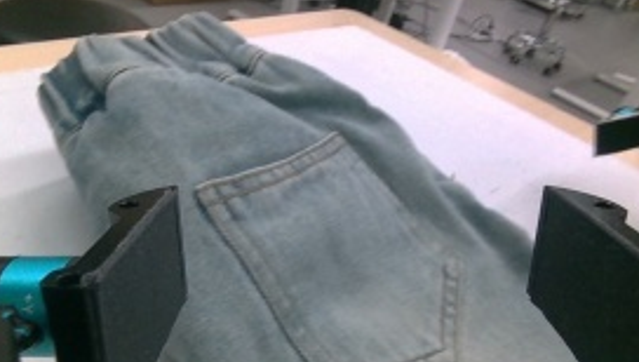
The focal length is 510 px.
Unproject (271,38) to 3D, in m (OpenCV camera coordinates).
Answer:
(-0.047, -0.135, 0.498)

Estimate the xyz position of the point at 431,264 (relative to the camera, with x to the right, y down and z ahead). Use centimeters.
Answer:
(5.2, 3.9, 23.8)

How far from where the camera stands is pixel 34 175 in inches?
10.08

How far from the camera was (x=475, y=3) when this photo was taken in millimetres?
3682

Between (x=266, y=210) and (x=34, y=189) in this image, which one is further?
(x=34, y=189)

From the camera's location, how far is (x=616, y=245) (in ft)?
0.272

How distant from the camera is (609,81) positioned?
3.106m

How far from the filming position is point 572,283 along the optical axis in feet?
0.307

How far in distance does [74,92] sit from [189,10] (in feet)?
7.970

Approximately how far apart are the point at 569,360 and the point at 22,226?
0.866ft

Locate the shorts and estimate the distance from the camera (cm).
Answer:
[320, 238], 20.5 cm

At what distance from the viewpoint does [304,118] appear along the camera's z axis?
0.258 meters

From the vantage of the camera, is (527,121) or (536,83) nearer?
(527,121)

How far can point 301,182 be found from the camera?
21.7cm

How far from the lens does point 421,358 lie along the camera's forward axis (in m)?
0.203

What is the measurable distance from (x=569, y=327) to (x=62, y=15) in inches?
43.49

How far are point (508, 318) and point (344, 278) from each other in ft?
0.304
